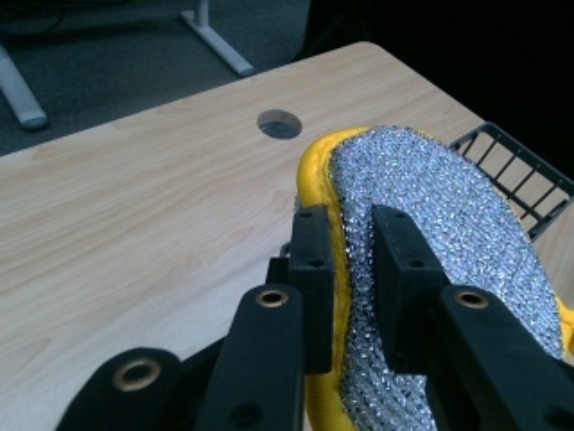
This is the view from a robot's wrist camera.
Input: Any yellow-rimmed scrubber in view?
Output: Yes
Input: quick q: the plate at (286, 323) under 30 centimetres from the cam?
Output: This photo doesn't show any plate.
